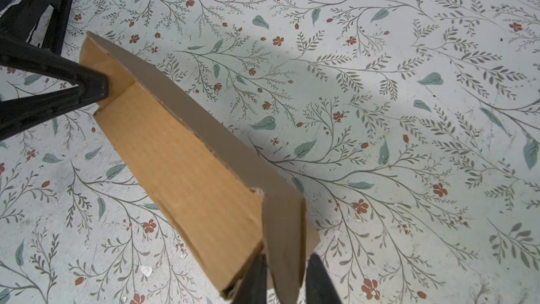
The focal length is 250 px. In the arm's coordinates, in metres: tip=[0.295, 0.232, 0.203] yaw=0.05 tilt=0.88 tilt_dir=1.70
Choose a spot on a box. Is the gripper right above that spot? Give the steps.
Box: pixel (168, 146)
Spot straight below the gripper: (283, 267)
Gap right in the picture ≈ -0.078 m
Gap up in the picture ≈ 0.061 m
Picture right, in the arm's axes = (cos(yaw), sin(yaw)) = (cos(0.05), sin(0.05)) = (0.999, 0.050)
Picture up, in the arm's axes = (-sin(yaw), cos(yaw)) = (-0.050, 0.999)
Move = gap right · picture right + gap up · picture up = -0.078 · (0.999, 0.050) + 0.061 · (-0.050, 0.999) = (-0.081, 0.057) m
Goal = tip + move = (0.295, 0.232) + (-0.081, 0.057) = (0.214, 0.289) m
Distance to move = √((-0.081)² + 0.057²) = 0.099 m
Lined up (within 0.02 m)? 0.099 ≥ 0.02, so no
